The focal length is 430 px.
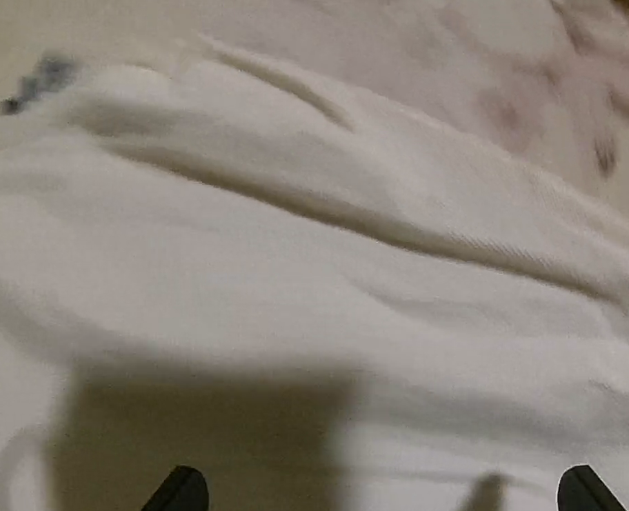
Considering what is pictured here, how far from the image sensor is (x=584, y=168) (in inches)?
4.50

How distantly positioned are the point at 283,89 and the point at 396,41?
42mm

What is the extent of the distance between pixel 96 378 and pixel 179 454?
0.040m

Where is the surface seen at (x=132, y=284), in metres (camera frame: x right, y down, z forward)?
(-0.062, 0.007, 0.136)

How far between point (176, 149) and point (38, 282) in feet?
0.251

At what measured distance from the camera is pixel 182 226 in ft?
0.420

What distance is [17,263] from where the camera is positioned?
145 mm

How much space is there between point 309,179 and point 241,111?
3.3 centimetres

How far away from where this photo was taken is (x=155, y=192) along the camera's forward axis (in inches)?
5.41

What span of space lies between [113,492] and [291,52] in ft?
0.513

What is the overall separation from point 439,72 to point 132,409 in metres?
0.146

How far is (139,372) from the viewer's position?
12.8 cm

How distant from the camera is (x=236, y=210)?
0.125 metres

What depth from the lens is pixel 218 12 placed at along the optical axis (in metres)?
0.139

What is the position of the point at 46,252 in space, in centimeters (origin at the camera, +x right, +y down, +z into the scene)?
(-10.6, -0.7, 14.5)

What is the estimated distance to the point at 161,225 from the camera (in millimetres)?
132

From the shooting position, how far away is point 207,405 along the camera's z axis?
12.2cm

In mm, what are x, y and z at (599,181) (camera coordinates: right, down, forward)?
(88, -28, 113)
